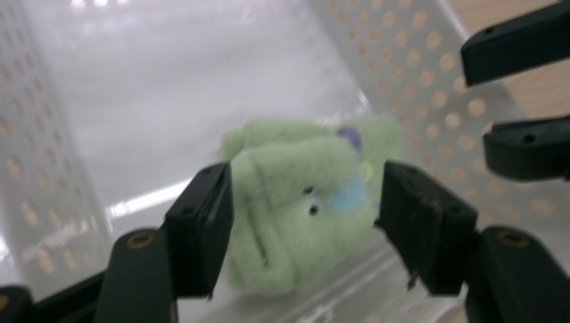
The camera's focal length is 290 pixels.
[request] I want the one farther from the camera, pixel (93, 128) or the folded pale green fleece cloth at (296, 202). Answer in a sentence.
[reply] From the camera's viewpoint, the farther of pixel (93, 128) and the folded pale green fleece cloth at (296, 202) is pixel (93, 128).
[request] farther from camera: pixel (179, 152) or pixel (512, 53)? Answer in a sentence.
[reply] Between pixel (512, 53) and pixel (179, 152), the one that lies farther from the camera is pixel (179, 152).
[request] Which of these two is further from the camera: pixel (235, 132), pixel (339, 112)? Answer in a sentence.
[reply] Between pixel (235, 132) and pixel (339, 112), the greater distance from the camera belongs to pixel (339, 112).
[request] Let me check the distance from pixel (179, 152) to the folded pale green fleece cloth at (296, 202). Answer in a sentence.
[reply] A string stretched from pixel (179, 152) to the folded pale green fleece cloth at (296, 202) would measure 3.3 in.
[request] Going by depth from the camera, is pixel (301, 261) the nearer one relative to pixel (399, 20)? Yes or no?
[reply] yes
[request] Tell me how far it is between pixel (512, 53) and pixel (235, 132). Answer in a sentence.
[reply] Taking depth into account, pixel (512, 53) and pixel (235, 132) are 5.3 in apart.
